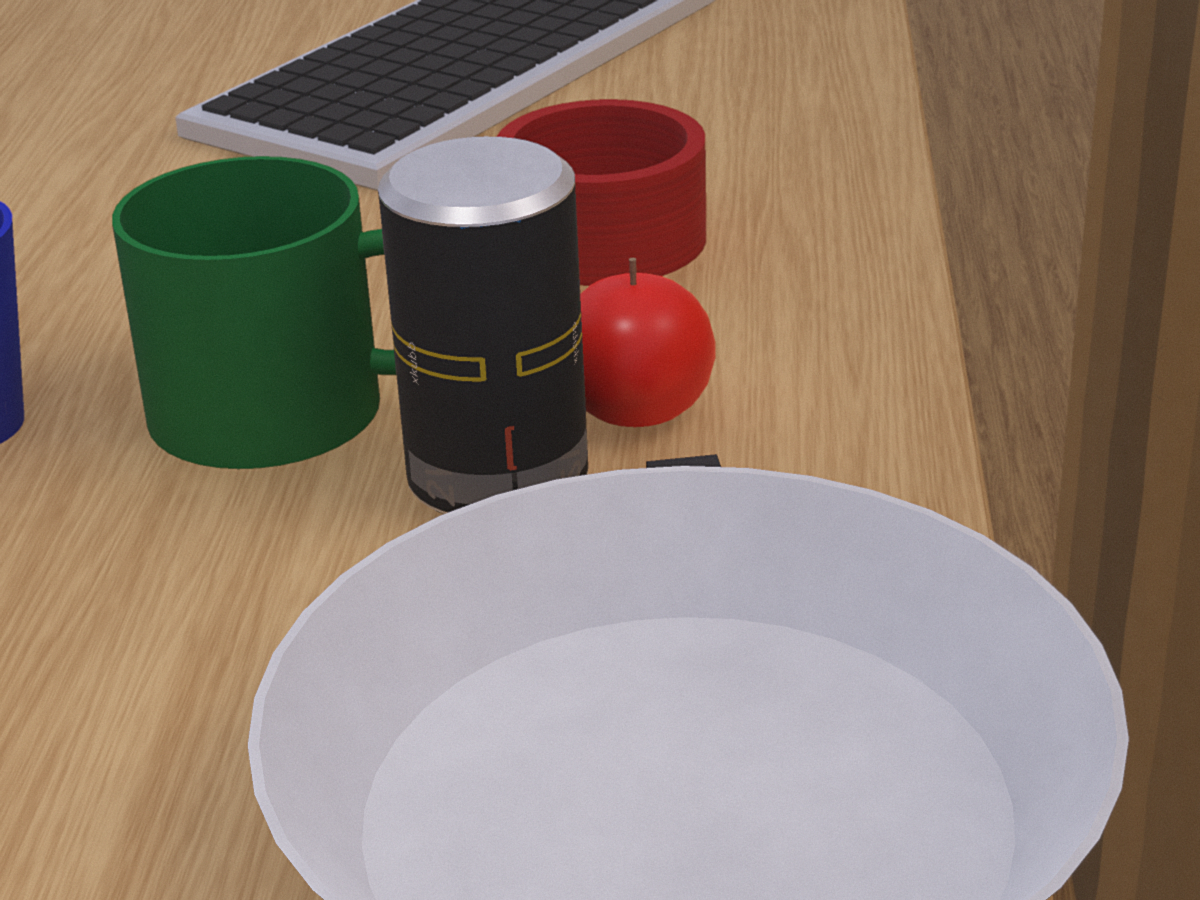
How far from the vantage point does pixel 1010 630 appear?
24.74 inches

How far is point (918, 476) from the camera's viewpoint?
0.76m

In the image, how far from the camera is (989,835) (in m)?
0.59

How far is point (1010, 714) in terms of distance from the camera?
2.031 feet

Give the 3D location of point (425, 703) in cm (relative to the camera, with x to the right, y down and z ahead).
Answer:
(-5.4, 7.8, 65.0)

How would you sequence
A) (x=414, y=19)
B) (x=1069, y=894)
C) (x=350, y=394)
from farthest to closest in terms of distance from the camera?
(x=1069, y=894)
(x=414, y=19)
(x=350, y=394)

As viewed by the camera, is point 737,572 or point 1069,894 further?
point 1069,894

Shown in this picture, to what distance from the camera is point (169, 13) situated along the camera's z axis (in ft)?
3.99

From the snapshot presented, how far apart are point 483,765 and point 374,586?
0.214 feet

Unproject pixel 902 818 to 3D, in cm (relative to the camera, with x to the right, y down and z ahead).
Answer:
(8.6, 10.4, 59.9)

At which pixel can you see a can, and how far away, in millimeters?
(485, 318), 698 millimeters

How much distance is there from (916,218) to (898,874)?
0.43 meters

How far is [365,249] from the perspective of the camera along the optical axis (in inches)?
30.54

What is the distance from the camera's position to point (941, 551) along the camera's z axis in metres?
0.65

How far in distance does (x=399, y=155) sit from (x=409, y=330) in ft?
0.99

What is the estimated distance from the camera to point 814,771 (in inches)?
24.31

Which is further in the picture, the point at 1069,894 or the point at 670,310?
the point at 1069,894

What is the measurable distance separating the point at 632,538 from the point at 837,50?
1.696ft
